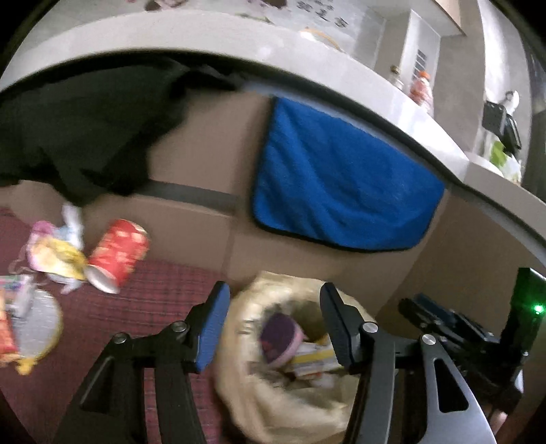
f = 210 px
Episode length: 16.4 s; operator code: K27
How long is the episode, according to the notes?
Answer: The episode is 16.4 s long.
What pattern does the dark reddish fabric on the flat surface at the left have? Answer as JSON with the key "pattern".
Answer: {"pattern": "checked"}
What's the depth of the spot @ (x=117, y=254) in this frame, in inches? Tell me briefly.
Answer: Around 7.8 inches.
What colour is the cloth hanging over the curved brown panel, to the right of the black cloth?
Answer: Blue
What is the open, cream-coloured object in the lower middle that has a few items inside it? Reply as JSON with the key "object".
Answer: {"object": "bag"}
